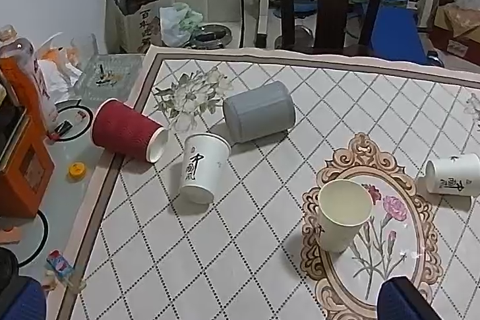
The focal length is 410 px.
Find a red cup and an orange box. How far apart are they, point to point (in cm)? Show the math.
Red cup: pixel (130, 130), depth ≈ 64.0 cm
Orange box: pixel (8, 169), depth ≈ 54.3 cm
Offset across the image ≈ 17.8 cm
Depth offset = 64.0 − 54.3 = 9.7 cm
Total distance = √(offset across the image² + depth offset²) = √(17.8² + 9.7²) = 20.3 cm
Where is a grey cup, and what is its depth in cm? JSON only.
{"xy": [259, 113], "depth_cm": 64.7}
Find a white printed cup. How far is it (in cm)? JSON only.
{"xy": [455, 175], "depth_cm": 55.6}
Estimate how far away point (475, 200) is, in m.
0.582
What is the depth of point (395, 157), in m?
0.656
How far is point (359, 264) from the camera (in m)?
0.531
